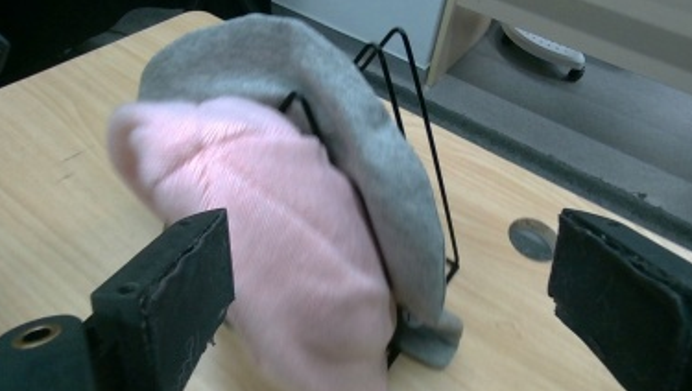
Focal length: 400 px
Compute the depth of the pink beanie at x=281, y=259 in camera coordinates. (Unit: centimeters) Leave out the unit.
14.1

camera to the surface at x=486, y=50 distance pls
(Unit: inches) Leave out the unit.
67.8

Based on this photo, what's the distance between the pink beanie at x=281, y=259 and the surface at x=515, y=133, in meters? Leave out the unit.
1.404

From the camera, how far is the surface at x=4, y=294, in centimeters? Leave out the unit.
30.0

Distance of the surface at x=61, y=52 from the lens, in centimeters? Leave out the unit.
129.3

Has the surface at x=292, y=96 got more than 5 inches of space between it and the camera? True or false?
True.

